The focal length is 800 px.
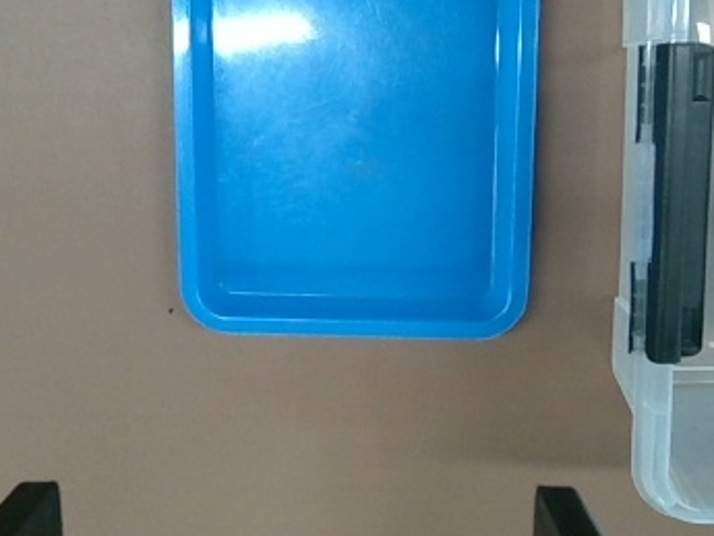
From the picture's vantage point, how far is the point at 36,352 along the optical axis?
669mm

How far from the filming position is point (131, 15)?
0.606 meters

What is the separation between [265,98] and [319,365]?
0.218 m

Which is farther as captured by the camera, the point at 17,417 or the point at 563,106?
the point at 17,417

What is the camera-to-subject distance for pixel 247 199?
2.068ft

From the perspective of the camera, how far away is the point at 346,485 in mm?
678

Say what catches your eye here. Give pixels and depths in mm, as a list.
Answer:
- tray (359, 131): 614 mm
- clip (673, 201): 442 mm

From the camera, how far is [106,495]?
27.28 inches

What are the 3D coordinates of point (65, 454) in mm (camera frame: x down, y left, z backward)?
(158, 249, -687)

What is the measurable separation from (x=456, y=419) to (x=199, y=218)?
0.860 feet

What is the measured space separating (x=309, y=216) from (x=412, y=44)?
154 millimetres

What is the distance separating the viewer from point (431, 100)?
60.6 centimetres

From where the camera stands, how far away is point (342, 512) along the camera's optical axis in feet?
2.244

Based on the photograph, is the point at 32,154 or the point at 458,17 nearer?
the point at 458,17

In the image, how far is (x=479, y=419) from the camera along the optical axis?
659 mm

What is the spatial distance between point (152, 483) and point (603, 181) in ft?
1.465

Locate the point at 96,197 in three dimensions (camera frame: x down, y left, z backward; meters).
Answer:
(-0.057, 0.209, -0.638)

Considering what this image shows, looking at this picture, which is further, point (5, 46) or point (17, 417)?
point (17, 417)
